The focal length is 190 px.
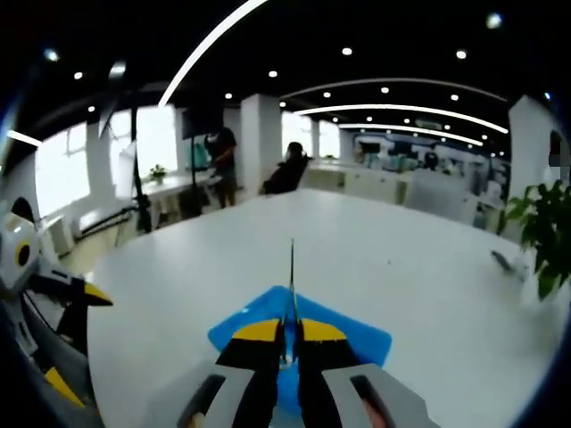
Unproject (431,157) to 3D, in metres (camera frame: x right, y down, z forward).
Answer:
(3.899, -1.903, 3.805)

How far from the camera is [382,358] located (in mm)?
138

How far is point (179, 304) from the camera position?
27.1 cm

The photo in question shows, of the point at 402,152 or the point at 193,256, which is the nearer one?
the point at 193,256

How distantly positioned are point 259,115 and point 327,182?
206.6cm

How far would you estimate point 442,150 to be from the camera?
3.500 metres

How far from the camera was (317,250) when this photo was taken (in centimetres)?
45.5

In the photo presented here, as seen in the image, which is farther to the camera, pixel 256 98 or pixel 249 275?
pixel 256 98

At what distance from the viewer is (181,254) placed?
0.435 m

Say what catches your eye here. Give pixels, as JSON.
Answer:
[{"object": "tweezers", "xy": [292, 268]}]

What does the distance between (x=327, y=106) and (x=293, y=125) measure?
3.796 ft

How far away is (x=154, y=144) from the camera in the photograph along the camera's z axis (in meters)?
3.072

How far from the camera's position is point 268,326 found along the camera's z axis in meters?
0.089

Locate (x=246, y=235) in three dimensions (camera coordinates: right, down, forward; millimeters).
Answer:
(-121, 26, 539)

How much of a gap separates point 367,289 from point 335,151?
19.496ft

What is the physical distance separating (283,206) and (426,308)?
2.213 feet

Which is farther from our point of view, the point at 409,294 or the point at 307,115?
the point at 307,115

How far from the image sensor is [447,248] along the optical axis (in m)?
0.420
